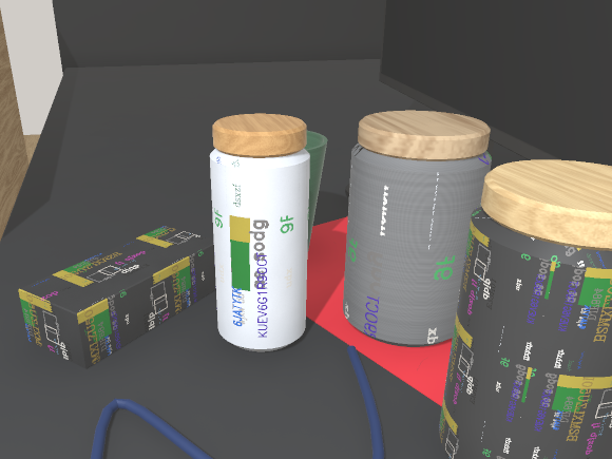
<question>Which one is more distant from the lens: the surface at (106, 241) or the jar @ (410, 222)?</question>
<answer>The surface at (106, 241) is deeper.</answer>
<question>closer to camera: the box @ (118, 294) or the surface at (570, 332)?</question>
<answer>Should be the surface at (570, 332).</answer>
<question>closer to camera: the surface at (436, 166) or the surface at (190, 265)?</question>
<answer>The surface at (436, 166) is in front.</answer>
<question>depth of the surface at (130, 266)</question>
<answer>I'd say 41.1 cm.</answer>
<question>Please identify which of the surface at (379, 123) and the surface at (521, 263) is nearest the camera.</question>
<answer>The surface at (521, 263) is closer.</answer>
